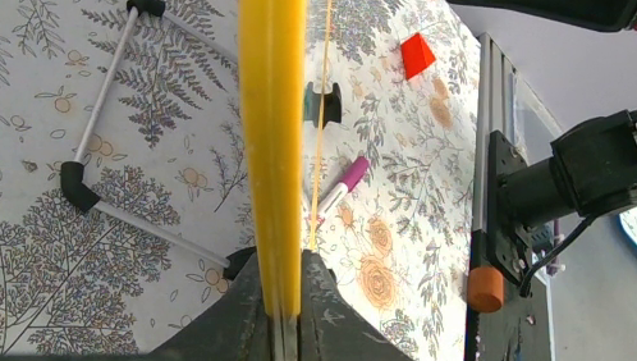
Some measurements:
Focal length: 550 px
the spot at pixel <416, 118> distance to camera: 55.5 centimeters
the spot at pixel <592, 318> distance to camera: 67.1 centimeters
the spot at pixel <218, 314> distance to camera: 9.7 centimeters
